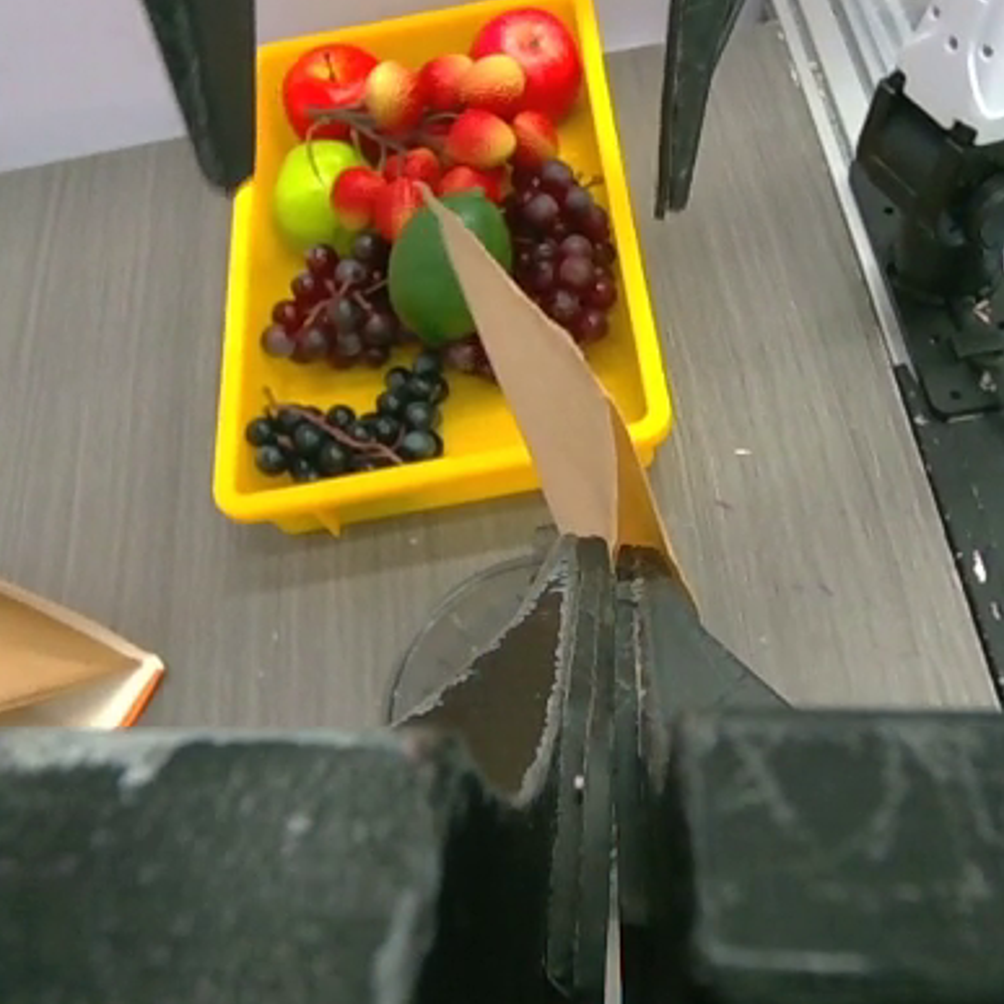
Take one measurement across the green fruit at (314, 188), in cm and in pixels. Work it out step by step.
Actual span ≈ 7.2 cm
Opposite edges: (297, 250), (329, 140)
Span in the image = √((329 − 297)² + (250 − 140)²) = 115 px
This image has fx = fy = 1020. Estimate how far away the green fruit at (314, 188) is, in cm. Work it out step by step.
Distance from the camera = focal length × actual span / span in the image = 1020 × 7.2 / 115 = 63.9 cm
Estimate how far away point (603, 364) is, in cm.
60.9
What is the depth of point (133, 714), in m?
0.546
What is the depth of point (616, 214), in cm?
60.1
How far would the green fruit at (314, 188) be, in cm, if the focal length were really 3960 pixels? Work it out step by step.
Distance from the camera = focal length × actual span / span in the image = 3960 × 7.2 / 115 = 247.9 cm
